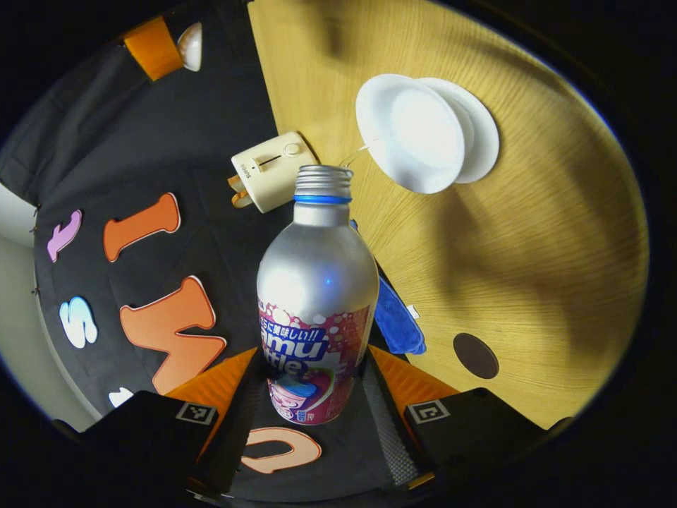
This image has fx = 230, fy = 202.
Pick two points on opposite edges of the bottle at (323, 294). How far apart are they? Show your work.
True span: about 5.4 cm
Edge pixels: (258, 294), (377, 294)
Apparent span = 377 - 258 = 119 px
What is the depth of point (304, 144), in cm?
41.3
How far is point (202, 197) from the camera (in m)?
0.573
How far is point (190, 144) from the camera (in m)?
0.498
